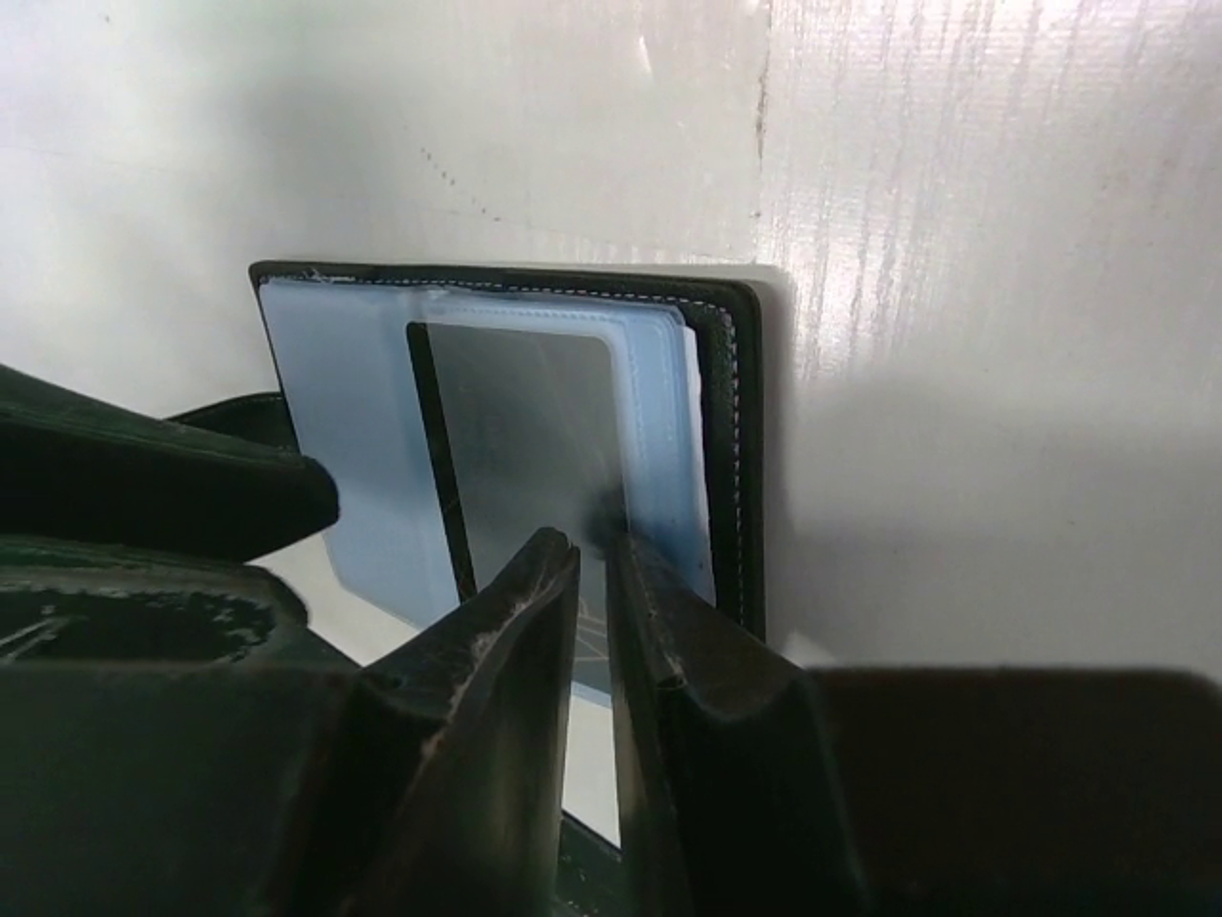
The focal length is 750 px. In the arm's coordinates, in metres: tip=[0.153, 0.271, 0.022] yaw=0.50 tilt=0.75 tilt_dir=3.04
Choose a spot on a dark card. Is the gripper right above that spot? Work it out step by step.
Dark card: pixel (520, 430)
Where the gripper would land: (606, 537)
Gap right in the picture ≈ -0.022 m
Gap up in the picture ≈ 0.018 m
Picture right, in the arm's axes = (cos(yaw), sin(yaw)) = (cos(0.50), sin(0.50)) = (0.878, 0.479)
Picture up, in the arm's axes = (-sin(yaw), cos(yaw)) = (-0.479, 0.878)
Move = gap right · picture right + gap up · picture up = -0.022 · (0.878, 0.479) + 0.018 · (-0.479, 0.878) = (-0.028, 0.005) m
New position = tip + move = (0.153, 0.271) + (-0.028, 0.005) = (0.125, 0.276) m
Distance to move = √((-0.028)² + 0.005²) = 0.028 m
Lined up (within 0.02 m)? 0.028 ≥ 0.02, so no
